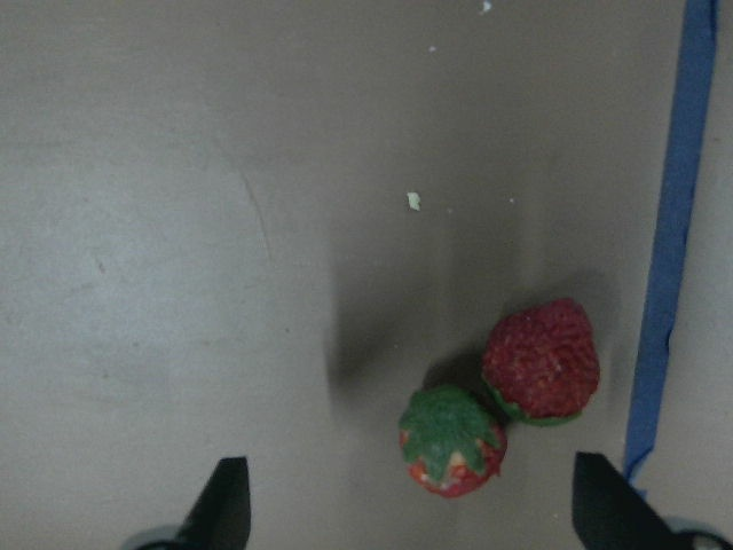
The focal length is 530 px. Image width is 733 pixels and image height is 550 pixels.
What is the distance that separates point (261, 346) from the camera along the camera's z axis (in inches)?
6.77

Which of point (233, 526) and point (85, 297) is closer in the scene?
point (233, 526)

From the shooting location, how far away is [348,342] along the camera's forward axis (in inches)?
6.74

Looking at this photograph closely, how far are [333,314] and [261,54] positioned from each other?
3.10 inches

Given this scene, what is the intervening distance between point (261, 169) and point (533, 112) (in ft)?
0.26

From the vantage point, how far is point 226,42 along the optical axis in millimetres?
146

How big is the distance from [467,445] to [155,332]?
10.3cm

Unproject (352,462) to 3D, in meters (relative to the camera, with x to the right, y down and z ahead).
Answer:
(-0.006, 0.064, 0.185)

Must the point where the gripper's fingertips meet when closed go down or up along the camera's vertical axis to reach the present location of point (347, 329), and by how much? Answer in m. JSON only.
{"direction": "up", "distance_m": 0.041}

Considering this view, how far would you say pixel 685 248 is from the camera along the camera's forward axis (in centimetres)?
16.1

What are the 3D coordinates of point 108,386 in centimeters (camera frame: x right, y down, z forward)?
(-8.7, 3.7, 17.7)

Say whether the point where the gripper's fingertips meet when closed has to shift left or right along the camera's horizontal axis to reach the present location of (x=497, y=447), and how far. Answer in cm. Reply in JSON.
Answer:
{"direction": "right", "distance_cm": 2.5}

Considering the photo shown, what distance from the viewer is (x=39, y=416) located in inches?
7.14

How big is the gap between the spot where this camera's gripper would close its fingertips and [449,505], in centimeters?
4.1

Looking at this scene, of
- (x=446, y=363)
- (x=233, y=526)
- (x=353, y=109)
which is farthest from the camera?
(x=446, y=363)

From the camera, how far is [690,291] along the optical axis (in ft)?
0.54

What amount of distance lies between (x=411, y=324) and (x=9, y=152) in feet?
0.43

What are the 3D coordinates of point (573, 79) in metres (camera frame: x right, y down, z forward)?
(0.057, -0.055, 0.147)

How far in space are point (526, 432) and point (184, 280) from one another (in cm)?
12.3

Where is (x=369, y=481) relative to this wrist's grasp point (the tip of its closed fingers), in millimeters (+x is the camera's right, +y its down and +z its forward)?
(-12, 14, 27)

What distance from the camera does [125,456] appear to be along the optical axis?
18.5 cm

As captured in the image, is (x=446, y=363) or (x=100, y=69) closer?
(x=100, y=69)

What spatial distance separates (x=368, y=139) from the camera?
0.15 m

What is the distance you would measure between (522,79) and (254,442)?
0.469 feet

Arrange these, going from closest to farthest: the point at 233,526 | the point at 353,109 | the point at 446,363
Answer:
the point at 233,526
the point at 353,109
the point at 446,363

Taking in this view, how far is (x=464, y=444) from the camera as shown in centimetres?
15.1

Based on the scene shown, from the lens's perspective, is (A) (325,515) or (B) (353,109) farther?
(A) (325,515)
